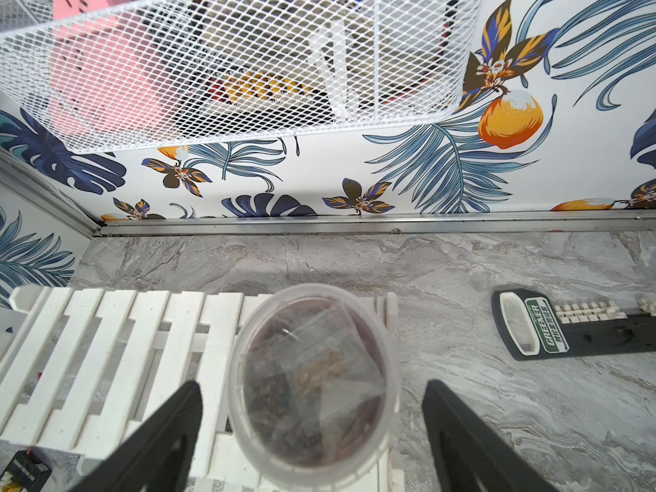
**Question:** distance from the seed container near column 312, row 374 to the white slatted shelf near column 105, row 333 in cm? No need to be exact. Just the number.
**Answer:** 19

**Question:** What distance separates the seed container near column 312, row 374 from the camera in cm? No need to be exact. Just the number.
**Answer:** 11

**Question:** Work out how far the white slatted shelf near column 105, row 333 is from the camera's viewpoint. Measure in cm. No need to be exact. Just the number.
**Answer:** 20

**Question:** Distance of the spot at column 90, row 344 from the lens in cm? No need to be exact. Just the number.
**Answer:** 21

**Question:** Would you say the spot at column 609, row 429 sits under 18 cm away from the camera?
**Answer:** No

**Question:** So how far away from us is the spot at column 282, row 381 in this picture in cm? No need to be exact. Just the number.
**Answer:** 11

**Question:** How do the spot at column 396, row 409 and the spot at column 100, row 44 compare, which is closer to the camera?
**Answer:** spot at column 396, row 409

